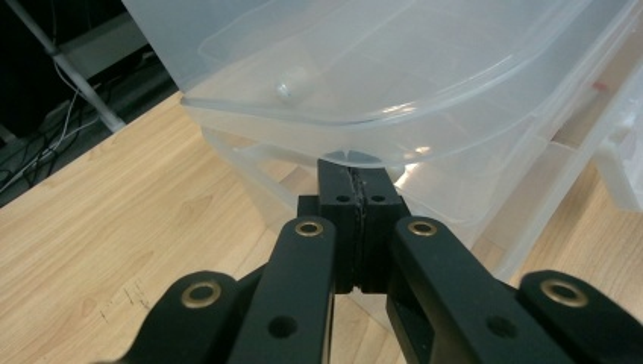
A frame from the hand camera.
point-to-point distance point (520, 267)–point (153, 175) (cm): 32.5
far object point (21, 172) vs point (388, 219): point (21, 172)
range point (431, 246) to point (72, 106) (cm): 201.7
